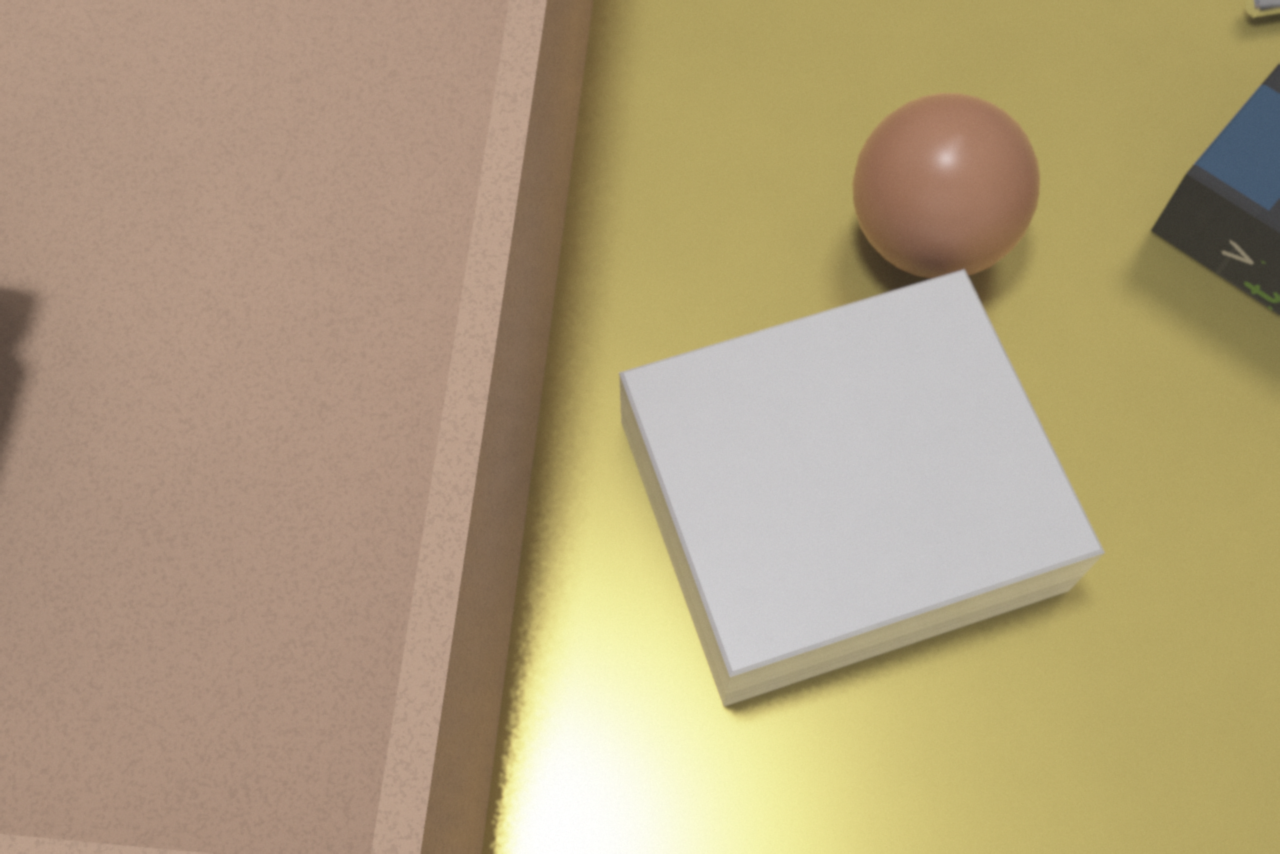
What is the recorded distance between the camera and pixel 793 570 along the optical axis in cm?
27.9

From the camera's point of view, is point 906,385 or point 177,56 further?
point 177,56

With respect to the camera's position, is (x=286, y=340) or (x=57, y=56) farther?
(x=57, y=56)

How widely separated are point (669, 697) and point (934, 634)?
0.193ft

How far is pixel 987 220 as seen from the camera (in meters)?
0.306

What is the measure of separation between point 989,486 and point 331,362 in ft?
0.502

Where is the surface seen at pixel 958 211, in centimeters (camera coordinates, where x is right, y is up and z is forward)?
(7.0, 4.7, 30.4)

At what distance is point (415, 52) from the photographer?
0.363 m

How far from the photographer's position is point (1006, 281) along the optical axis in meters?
0.338

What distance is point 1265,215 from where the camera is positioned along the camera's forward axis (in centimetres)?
31.4

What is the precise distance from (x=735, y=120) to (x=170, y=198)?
14.4 cm

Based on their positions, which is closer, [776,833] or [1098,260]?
[776,833]

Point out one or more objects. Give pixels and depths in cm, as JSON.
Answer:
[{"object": "ball", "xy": [946, 185], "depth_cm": 30.3}]

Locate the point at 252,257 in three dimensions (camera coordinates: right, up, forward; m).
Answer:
(-0.095, 0.041, 0.338)

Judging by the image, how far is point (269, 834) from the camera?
28.2 cm

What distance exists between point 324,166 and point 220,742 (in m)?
0.144

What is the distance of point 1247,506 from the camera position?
1.030ft

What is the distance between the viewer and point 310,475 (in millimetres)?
315
